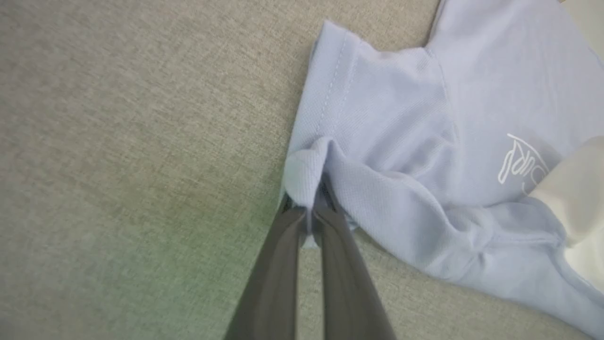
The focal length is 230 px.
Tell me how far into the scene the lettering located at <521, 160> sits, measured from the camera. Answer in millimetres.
157 mm

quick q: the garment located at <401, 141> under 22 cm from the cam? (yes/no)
yes

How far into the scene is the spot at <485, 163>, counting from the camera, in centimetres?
15.0 cm

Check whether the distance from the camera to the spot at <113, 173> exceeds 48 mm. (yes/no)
yes

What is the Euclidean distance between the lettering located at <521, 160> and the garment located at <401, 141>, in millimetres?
106 mm

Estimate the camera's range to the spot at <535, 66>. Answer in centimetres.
17.5 cm

